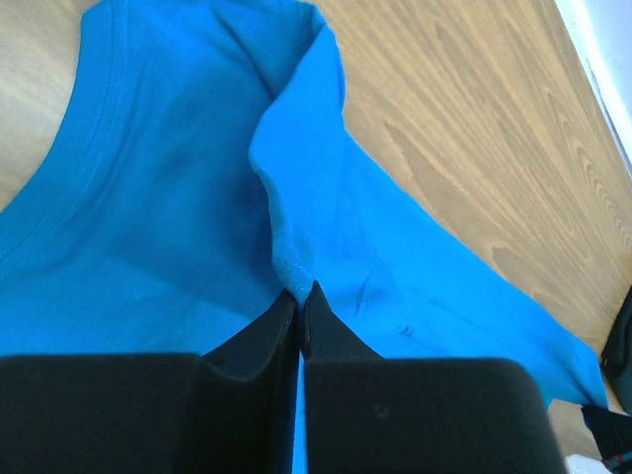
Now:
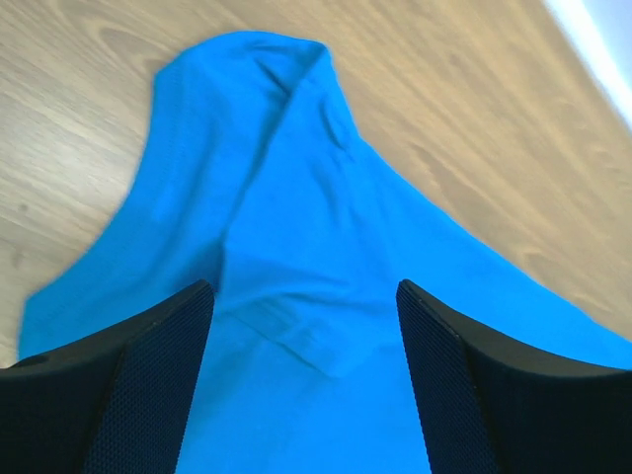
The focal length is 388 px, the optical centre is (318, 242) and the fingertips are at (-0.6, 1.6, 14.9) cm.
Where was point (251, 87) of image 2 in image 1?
[204, 41]
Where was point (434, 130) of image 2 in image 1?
[411, 110]
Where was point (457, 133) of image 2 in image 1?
[435, 115]
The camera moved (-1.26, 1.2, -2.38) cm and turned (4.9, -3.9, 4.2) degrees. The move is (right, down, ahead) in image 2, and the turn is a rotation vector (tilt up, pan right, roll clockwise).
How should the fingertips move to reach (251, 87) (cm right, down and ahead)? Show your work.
Match in image 1: (204, 41)
Lens distortion: small
With the camera's turn undone = (204, 41) rotated by (-4.9, 3.9, -4.2) degrees = (224, 92)
Parallax in x = 224 - 251 = -27 px
Pixels from centre = 224 - 318 = -94 px
Depth = (focal length * move right - pixels from centre * move ahead) / parallax = (388 * (-1.26) - (-94) * (-2.38)) / (-27) = (-488.88 - 223.72) / (-27) = -712.6 / (-27) = 26.4 cm
Right of the camera = (x - centre x) * depth / focal length = (251 - 318) * 26.4 / 388 = -4.6 cm
Down from the camera = (y - centre y) * depth / focal length = (87 - 242) * 26.4 / 388 = -10.5 cm
From the fingertips = (right, down, depth) - fingertips = (-4.6, -10.5, 26.4) - (-0.6, 1.6, 14.9) = (-4.0, -12.1, 11.5) cm
Would the fingertips close on that exact spot? no
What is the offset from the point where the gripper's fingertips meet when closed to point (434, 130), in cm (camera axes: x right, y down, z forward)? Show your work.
Match in image 1: (411, 110)
Lens distortion: small
With the camera's turn undone = (411, 110) rotated by (-4.9, 3.9, -4.2) degrees = (428, 137)
Parallax in y = 137 - 130 = 7 px, too small to triangulate
Depth by eye ≈ 33.5 cm
Right of the camera = (x - centre x) * depth / focal length = (434 - 318) * 33.5 / 388 = 10.0 cm
Down from the camera = (y - centre y) * depth / focal length = (130 - 242) * 33.5 / 388 = -9.7 cm
From the fingertips = (right, down, depth) - fingertips = (10.0, -9.7, 33.5) - (-0.6, 1.6, 14.9) = (10.6, -11.3, 18.6) cm
Would the fingertips close on that exact spot? no
